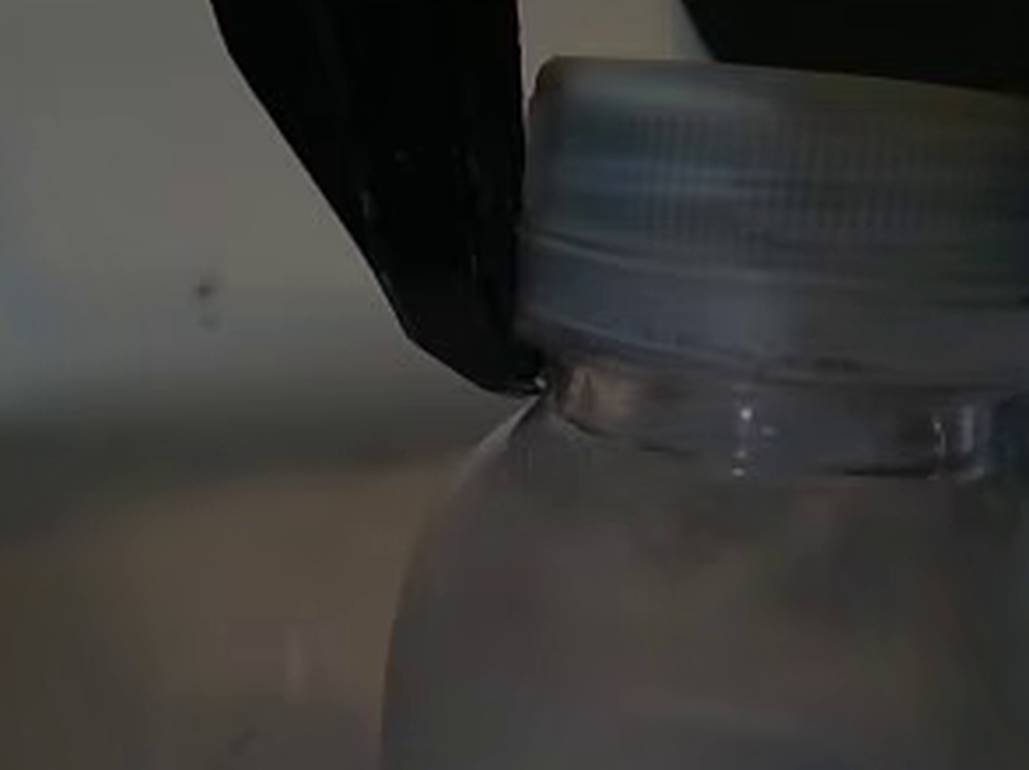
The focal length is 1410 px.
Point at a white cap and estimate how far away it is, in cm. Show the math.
Location: (764, 225)
Endpoints: (779, 375), (805, 76)
Size in the image = √((805 − 779)² + (375 − 76)²) = 300 px
Real size ≈ 1.8 cm
Distance from the camera = focal length × real size / size in the image = 1410 × 1.8 / 300 = 8.5 cm
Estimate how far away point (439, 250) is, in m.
0.086
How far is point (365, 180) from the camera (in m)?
0.081
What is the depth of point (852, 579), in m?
0.095
